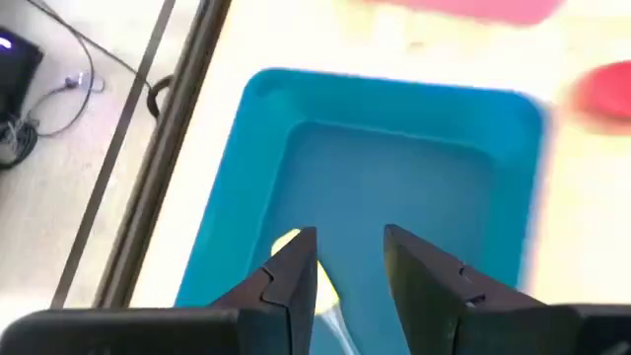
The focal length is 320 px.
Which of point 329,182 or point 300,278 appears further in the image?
point 329,182

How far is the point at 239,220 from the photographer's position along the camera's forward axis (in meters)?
0.240

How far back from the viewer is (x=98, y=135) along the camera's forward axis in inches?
60.35

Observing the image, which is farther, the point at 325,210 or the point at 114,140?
the point at 114,140

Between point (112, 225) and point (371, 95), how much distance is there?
150.1 centimetres

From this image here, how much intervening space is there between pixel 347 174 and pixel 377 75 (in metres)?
0.089

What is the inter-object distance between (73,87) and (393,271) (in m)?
2.127

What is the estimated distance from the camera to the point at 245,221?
0.248 m

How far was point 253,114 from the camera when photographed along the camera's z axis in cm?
23.2

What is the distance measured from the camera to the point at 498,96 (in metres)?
0.175

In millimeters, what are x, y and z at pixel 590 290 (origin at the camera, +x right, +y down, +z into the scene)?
(168, 68, 195)

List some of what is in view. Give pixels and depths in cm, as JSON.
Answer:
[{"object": "pale utensil", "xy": [324, 293], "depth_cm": 23.2}]

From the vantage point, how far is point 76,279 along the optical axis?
1.363m

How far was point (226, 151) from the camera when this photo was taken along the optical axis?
21.5cm

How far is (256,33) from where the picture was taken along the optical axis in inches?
12.47

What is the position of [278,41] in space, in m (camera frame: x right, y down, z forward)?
(-0.038, -0.134, 0.306)

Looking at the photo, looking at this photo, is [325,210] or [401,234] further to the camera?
[325,210]

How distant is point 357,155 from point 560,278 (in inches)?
6.21
